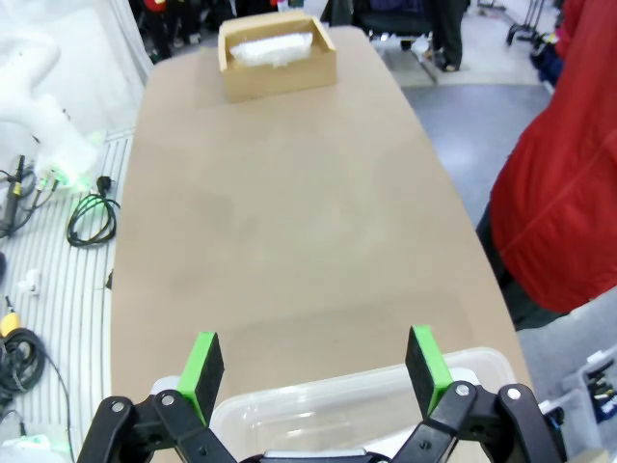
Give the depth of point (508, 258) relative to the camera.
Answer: 24.8in
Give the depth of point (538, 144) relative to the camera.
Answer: 19.6in
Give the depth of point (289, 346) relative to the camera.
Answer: 17.9in
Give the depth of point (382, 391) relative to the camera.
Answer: 15.6in
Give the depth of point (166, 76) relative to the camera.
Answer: 31.8in
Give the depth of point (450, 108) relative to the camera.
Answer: 79.3in
